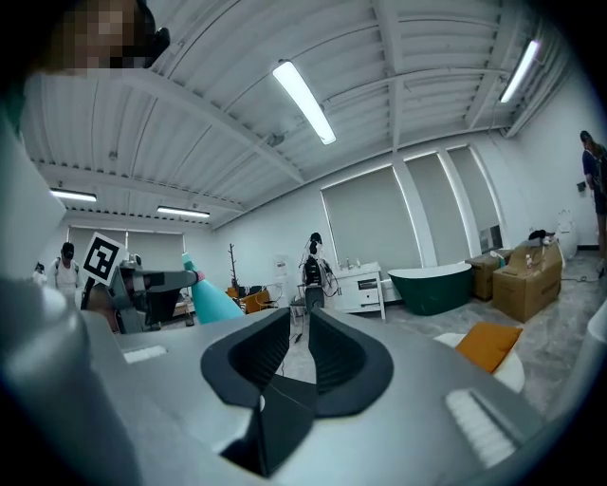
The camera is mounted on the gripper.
camera to point column 358, row 214 distance pls
Measure in feet. Use a full sentence. -> The photo places point column 358, row 214 at a depth of 8.4 ft.
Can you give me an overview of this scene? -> This is a fisheye view of a bright room with white walls, a ribbed white ceiling with strip lights, and tall windows with their shades down. A black gripper is in the foreground, and several people stand around the room. Furniture, cardboard boxes and a bathtub are spread around the floor.
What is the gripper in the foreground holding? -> The gripper doesn't appear to be holding anything.
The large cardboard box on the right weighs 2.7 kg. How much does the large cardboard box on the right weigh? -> 2.7 kg
Identify the one closer to the camera: the spot seen at column 214, row 303 or point column 405, row 196. Use a full sentence. -> In this photo, of the spot seen at column 214, row 303 and point column 405, row 196, the one closer to the camera is the spot seen at column 214, row 303.
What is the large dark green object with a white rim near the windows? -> It is a freestanding bathtub.
At what distance from the camera does point column 171, row 175 appear, in feet? Answer in a sentence. -> The distance from the camera to point column 171, row 175 comes out to 5.8 ft.
How far does point column 255, row 285 lie from the point of view of this shot, in feet? Use a full sentence. -> In camera coordinates, point column 255, row 285 has a depth of 11.6 ft.
